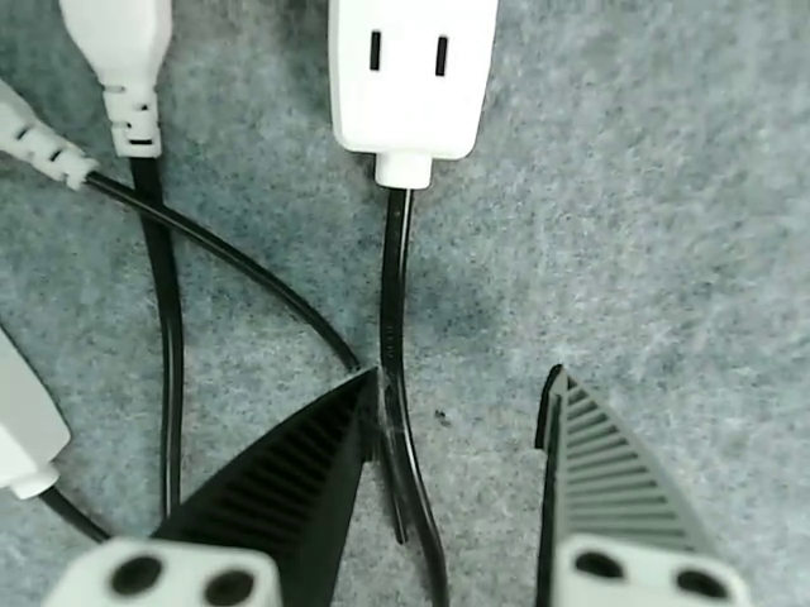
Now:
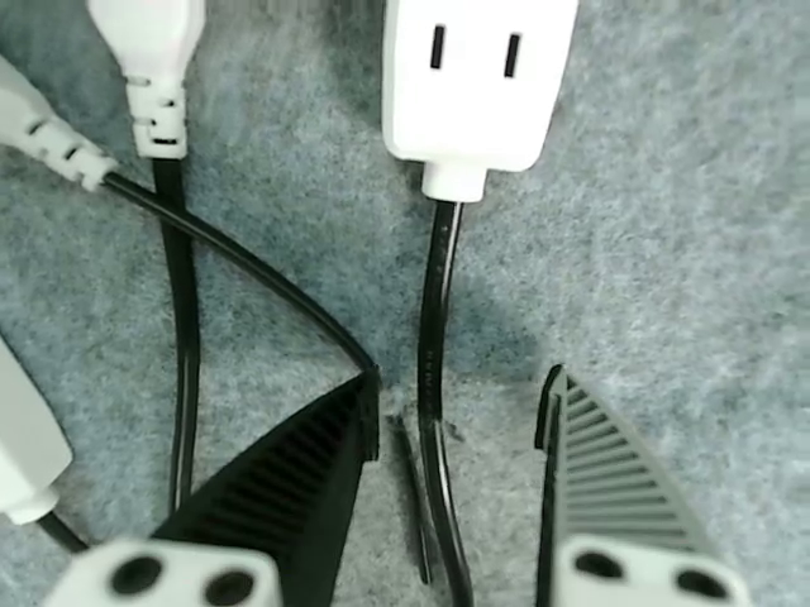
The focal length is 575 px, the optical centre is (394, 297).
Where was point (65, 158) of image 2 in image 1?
[50, 160]
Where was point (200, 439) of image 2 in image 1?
[187, 416]
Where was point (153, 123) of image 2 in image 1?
[129, 126]
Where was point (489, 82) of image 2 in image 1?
[422, 81]
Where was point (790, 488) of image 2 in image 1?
[727, 444]
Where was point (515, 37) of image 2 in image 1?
[443, 39]
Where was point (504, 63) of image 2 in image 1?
[435, 63]
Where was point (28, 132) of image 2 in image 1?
[16, 137]
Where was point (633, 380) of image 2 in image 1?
[579, 347]
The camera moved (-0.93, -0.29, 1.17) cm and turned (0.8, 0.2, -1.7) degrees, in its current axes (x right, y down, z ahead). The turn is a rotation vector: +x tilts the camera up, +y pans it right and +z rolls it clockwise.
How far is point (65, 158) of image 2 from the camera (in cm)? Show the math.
In image 1: (50, 160)
Lens distortion: small
Corrected for the turn = (50, 160) rotated by (-0.8, -0.2, 1.7) degrees = (53, 158)
Shift in x = 53 - 65 = -12 px
Pixels from centre = 53 - 394 = -341 px
Depth = (focal length × move right - pixels from centre × move ahead) / shift = (575 × (-0.93) - (-341) × 1.17) / (-12) = (-534.75 - (-398.97)) / (-12) = -135.78 / (-12) = 11.3 cm
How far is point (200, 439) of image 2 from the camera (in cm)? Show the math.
In image 1: (187, 416)
Lens distortion: small
Corrected for the turn = (187, 416) rotated by (-0.8, -0.2, 1.7) degrees = (181, 418)
Shift in y = 418 - 439 = -21 px
Pixels from centre = 418 - 297 = 121 px
Depth = (focal length × move down - pixels from centre × move ahead) / shift = (575 × (-0.29) - 121 × 1.17) / (-21) = (-166.75 - 141.57) / (-21) = -308.32 / (-21) = 14.7 cm
